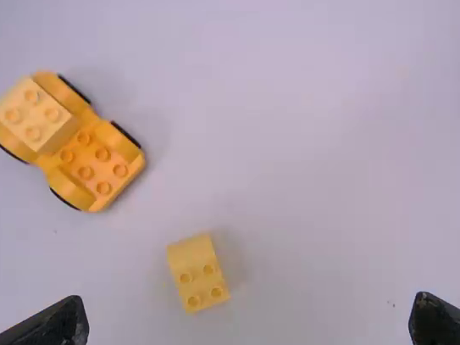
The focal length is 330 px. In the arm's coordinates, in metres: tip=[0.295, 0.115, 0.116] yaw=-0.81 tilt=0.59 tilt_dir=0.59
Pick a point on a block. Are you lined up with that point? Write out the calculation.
Block: pixel (192, 259)
Spot straight below the gripper: (226, 264)
Error right in the image ≈ -0.023 m
Error up in the image ≈ 0.006 m
Image right, in the arm's axes = (cos(yaw), sin(yaw)) = (cos(-0.81), sin(-0.81)) = (0.689, -0.724)
Image up, in the arm's axes = (-sin(yaw), cos(yaw)) = (0.724, 0.689)
Move = error right × image right + error up × image up = -0.023 × (0.689, -0.724) + 0.006 × (0.724, 0.689) = (-0.012, 0.021) m
Goal = tip + move = (0.295, 0.115) + (-0.012, 0.021) = (0.283, 0.136) m
Distance to move = √((-0.012)² + 0.021²) = 0.024 m
Lined up (within 0.02 m)? 0.024 ≥ 0.02, so no
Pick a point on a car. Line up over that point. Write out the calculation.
Car: pixel (46, 124)
Spot straight below the gripper: (226, 264)
Error right in the image ≈ -0.113 m
Error up in the image ≈ 0.089 m
Image right, in the arm's axes = (cos(yaw), sin(yaw)) = (cos(-0.81), sin(-0.81)) = (0.689, -0.724)
Image up, in the arm's axes = (-sin(yaw), cos(yaw)) = (0.724, 0.689)
Move = error right × image right + error up × image up = -0.113 × (0.689, -0.724) + 0.089 × (0.724, 0.689) = (-0.013, 0.143) m
Goal = tip + move = (0.295, 0.115) + (-0.013, 0.143) = (0.282, 0.258) m
Distance to move = √((-0.013)² + 0.143²) = 0.144 m
Lined up before the move (within 0.02 m)? 0.144 ≥ 0.02, so no
